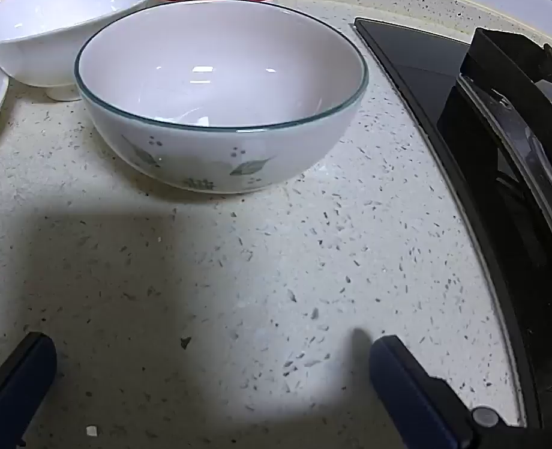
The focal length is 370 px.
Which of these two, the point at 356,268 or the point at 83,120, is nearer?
the point at 356,268

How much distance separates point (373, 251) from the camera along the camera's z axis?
127 mm

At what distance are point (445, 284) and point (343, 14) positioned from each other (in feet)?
0.881

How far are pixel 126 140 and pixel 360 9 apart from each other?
1.036ft

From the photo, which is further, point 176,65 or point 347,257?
point 176,65

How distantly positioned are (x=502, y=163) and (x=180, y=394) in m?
0.185

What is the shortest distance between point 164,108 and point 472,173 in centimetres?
14.3

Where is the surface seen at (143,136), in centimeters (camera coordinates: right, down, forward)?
(-3.3, -2.3, 8.8)

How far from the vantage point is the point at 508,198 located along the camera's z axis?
152 mm

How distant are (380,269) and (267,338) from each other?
47 mm

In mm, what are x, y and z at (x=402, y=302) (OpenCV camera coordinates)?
(43, 25, 116)

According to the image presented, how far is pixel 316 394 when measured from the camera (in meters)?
0.094

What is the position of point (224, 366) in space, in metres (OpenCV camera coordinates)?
(-0.013, 0.039, 0.096)

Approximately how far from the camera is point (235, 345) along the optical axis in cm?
10.0

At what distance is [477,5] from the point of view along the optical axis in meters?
0.324

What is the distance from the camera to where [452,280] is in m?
0.124

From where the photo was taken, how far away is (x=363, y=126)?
17.5cm

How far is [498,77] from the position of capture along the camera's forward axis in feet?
0.587

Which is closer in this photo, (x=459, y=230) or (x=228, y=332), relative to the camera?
(x=228, y=332)

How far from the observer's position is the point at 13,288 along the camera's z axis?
0.321 feet

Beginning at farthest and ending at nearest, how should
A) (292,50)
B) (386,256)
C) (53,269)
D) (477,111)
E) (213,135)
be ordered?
(477,111), (292,50), (386,256), (53,269), (213,135)

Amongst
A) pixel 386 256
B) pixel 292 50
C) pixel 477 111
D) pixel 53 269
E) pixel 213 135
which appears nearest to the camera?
pixel 213 135

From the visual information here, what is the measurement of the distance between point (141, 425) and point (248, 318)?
4.3 centimetres
